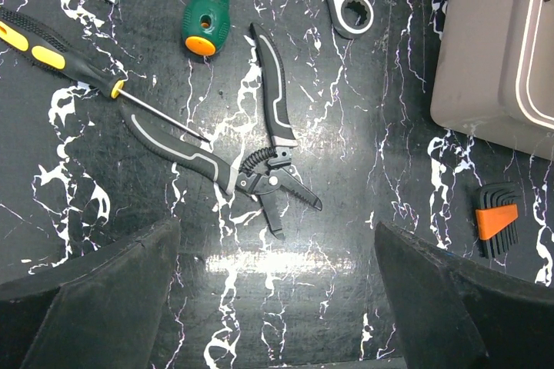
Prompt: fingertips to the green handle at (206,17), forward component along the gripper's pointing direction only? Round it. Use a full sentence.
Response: The gripper's remaining advance to be level with the green handle at (206,17) is 0.16 metres.

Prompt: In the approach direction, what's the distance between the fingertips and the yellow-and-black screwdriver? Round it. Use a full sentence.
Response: The forward distance from the fingertips along the approach axis to the yellow-and-black screwdriver is 0.13 metres.

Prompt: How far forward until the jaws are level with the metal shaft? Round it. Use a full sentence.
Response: The remaining forward travel before the fingers are even with the metal shaft is 0.13 metres.

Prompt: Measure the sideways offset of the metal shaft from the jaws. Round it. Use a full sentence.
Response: Seen from the wrist camera, the metal shaft is offset from the fingertips by 0.11 metres to the left.

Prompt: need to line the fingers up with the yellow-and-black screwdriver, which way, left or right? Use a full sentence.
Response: To center on the yellow-and-black screwdriver, the arm must translate left.

